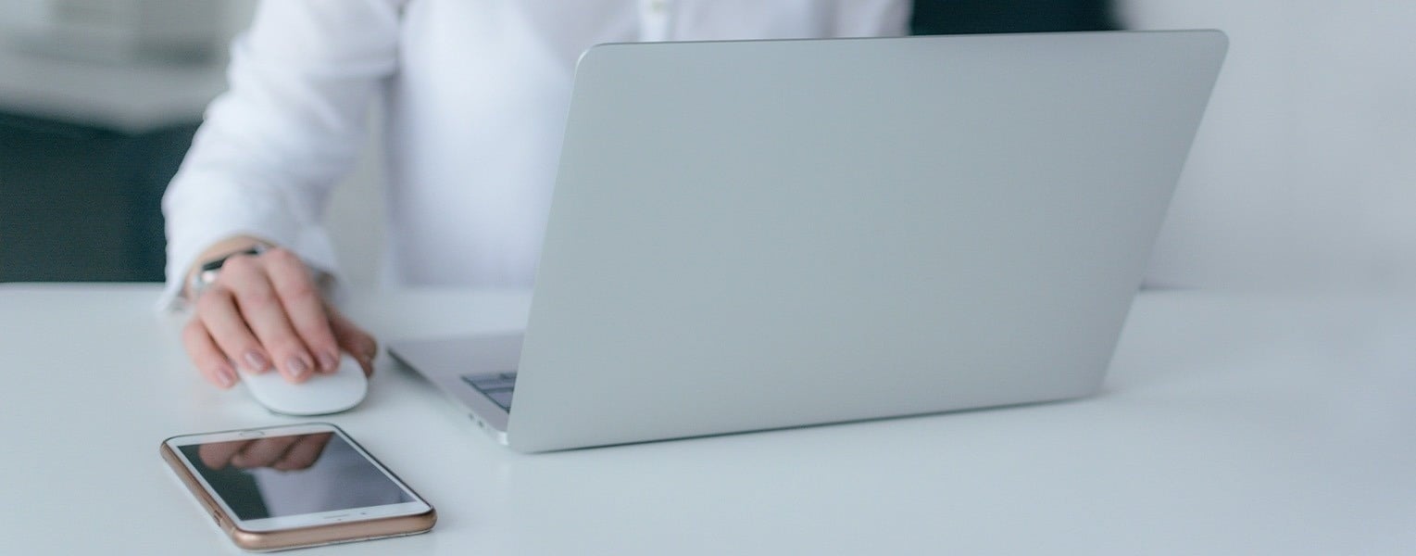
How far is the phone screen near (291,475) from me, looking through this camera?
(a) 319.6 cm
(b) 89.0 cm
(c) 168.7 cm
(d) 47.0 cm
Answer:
b
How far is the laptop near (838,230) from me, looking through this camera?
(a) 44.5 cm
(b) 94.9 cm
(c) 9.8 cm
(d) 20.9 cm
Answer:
b
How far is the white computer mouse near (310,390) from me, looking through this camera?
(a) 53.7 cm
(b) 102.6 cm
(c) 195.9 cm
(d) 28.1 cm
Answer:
b
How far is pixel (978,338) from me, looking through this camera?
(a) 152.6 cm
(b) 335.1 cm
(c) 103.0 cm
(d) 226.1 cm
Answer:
c
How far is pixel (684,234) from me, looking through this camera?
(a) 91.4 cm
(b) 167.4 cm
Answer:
a
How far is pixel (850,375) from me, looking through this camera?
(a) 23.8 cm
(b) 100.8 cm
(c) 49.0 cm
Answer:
b
